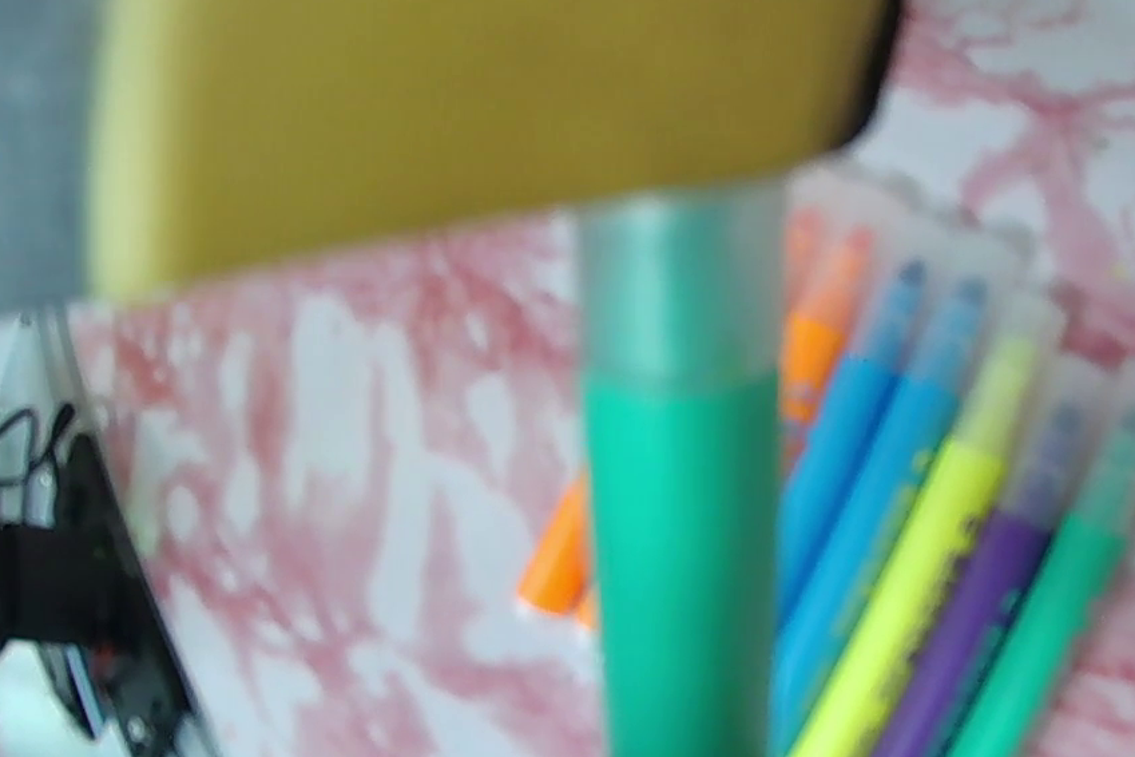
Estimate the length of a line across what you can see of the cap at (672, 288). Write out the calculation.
Physical size ≈ 1.5 cm
Endpoints: (582, 291), (781, 285)
Size in pixels = sqrt((781 - 582)^2 + (291 - 285)^2) = 199 px
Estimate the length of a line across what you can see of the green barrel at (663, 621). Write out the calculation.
Physical size ≈ 1.5 cm
Endpoints: (599, 621), (773, 623)
Size in pixels = sqrt((773 - 599)^2 + (623 - 621)^2) = 174 px
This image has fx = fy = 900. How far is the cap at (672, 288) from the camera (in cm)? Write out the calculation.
Distance from the camera = focal length * physical size / size in pixels = 900 * 1.5 / 199 = 6.8 cm
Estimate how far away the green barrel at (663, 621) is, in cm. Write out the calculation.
Distance from the camera = focal length * physical size / size in pixels = 900 * 1.5 / 174 = 7.8 cm
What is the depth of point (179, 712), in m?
0.33
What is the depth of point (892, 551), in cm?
18.7
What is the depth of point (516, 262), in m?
0.27
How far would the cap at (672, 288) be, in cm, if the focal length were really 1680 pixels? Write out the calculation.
Distance from the camera = focal length * physical size / size in pixels = 1680 * 1.5 / 199 = 12.7 cm
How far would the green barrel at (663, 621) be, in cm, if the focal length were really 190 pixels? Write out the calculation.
Distance from the camera = focal length * physical size / size in pixels = 190 * 1.5 / 174 = 1.6 cm
